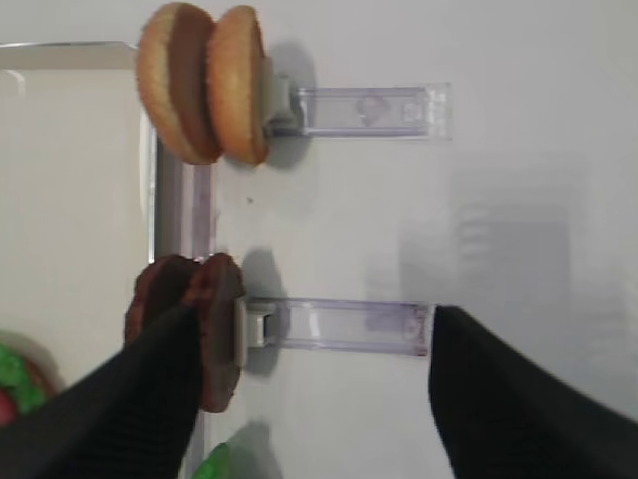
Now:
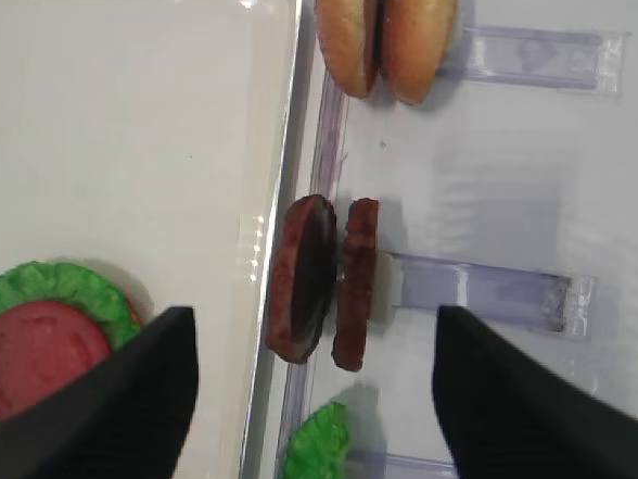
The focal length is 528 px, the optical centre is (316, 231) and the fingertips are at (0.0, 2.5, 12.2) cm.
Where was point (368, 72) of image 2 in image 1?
[198, 144]
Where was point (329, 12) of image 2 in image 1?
[145, 100]
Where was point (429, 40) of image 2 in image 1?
[236, 115]
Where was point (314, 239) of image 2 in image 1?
[170, 295]
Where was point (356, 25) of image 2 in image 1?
[166, 110]
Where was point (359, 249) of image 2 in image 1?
[194, 301]
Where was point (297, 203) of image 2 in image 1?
[152, 265]
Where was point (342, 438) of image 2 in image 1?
[230, 477]
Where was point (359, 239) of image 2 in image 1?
[195, 293]
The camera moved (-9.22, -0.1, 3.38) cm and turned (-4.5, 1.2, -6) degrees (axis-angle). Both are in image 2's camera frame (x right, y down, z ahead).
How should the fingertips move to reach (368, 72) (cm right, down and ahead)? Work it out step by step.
Match in image 1: (198, 144)
Lens distortion: small
Without the rotation = (198, 144) rotated by (4.5, -1.2, 6) degrees = (196, 87)
Shift in x = 196 − 368 = -172 px
Pixels from centre = 196 − 316 = -120 px
Depth = (focal length × move right − pixels from centre × move ahead) / shift = (528 × (-9.22) − (-120) × 3.38) / (-172) = (-4868.16 − (-405.6)) / (-172) = -4462.56 / (-172) = 25.9 cm
Right of the camera = (x − centre x) × depth / focal length = (368 − 316) × 25.9 / 528 = 2.6 cm
Down from the camera = (y − centre y) × depth / focal length = (72 − 231) × 25.9 / 528 = -7.8 cm
Offset = (right, down, depth) − fingertips = (2.6, -7.8, 25.9) − (0.0, 2.5, 12.2) = (2.6, -10.3, 13.7) cm
Would closing now pinch that exact spot? no
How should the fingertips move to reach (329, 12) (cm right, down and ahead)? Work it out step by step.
Match in image 1: (145, 100)
Lens distortion: small
Without the rotation = (145, 100) rotated by (4.5, -1.2, 6) degrees = (146, 36)
Shift in x = 146 − 329 = -183 px
Pixels from centre = 146 − 316 = -170 px
Depth = (focal length × move right − pixels from centre × move ahead) / shift = (528 × (-9.22) − (-170) × 3.38) / (-183) = (-4868.16 − (-574.6)) / (-183) = -4293.56 / (-183) = 23.5 cm
Right of the camera = (x − centre x) × depth / focal length = (329 − 316) × 23.5 / 528 = 0.6 cm
Down from the camera = (y − centre y) × depth / focal length = (12 − 231) × 23.5 / 528 = -9.7 cm
Offset = (right, down, depth) − fingertips = (0.6, -9.7, 23.5) − (0.0, 2.5, 12.2) = (0.6, -12.2, 11.3) cm
Would closing now pinch that exact spot? no
